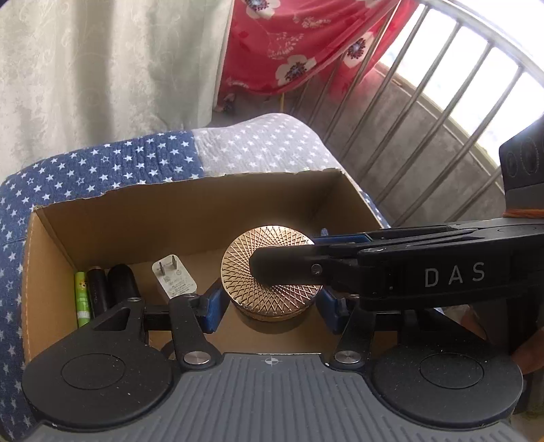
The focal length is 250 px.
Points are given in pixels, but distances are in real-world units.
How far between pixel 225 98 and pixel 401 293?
129.0 centimetres

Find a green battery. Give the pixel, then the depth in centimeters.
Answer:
(82,296), 17.6 centimeters

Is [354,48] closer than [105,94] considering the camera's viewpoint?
No

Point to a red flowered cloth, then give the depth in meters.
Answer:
(299, 44), 0.916 meters

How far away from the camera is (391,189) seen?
1023mm

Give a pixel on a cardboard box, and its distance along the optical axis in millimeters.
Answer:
[170, 221], 207 millimeters

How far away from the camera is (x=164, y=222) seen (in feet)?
0.669

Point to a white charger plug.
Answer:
[173, 281]

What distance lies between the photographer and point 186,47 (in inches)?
25.82

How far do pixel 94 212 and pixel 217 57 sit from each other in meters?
0.862

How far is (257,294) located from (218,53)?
938 millimetres

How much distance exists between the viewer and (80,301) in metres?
0.173

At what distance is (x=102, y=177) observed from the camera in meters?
0.279

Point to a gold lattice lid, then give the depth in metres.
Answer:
(269, 296), 0.112 metres

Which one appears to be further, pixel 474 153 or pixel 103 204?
pixel 474 153

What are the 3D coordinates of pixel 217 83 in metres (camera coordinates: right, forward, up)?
(-0.207, 0.877, 0.531)

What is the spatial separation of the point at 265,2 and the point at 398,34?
60.7 centimetres

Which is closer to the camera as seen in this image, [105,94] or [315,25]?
[105,94]

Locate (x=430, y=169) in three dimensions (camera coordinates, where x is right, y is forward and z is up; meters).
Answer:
(0.627, 0.834, 0.195)

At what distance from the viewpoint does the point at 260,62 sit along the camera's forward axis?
101.5 cm

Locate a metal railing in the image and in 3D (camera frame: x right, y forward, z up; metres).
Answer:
[409,107], at (0.554, 0.822, 0.440)

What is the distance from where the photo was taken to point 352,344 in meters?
0.065

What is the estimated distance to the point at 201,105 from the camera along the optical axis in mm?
896
